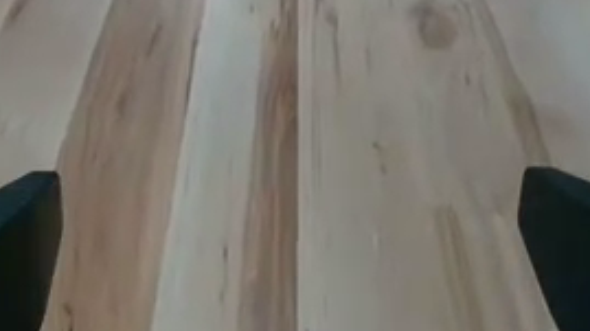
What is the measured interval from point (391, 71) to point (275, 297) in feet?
0.410

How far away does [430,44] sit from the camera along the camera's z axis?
1.072 feet

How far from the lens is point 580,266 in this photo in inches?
3.83

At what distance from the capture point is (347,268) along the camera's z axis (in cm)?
24.1

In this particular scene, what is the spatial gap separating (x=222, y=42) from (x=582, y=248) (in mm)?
234

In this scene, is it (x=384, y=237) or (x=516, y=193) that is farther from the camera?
(x=516, y=193)

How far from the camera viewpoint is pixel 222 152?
26.7 centimetres

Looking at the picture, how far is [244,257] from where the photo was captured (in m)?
0.238

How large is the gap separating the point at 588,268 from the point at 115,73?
0.229m

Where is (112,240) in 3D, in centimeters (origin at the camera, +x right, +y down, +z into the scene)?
(-6.1, 2.4, 23.6)

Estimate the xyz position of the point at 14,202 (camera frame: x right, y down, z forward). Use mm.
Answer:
(-36, 5, 90)

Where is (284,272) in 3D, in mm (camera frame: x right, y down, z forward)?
(-4, 34, 236)

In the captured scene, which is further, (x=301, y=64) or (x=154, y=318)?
(x=301, y=64)

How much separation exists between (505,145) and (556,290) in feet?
0.633

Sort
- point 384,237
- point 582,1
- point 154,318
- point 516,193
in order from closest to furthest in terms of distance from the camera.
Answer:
point 154,318 < point 384,237 < point 516,193 < point 582,1

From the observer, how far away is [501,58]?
1.071 ft

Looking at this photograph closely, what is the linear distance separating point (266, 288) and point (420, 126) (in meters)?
0.100

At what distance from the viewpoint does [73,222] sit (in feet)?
0.781

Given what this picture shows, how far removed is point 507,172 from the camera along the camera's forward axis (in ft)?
0.915

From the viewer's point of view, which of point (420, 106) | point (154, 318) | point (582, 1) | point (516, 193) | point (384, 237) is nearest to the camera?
point (154, 318)

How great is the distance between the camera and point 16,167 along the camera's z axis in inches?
9.83

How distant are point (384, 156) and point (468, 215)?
3.7cm

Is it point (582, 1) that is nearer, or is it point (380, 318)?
point (380, 318)
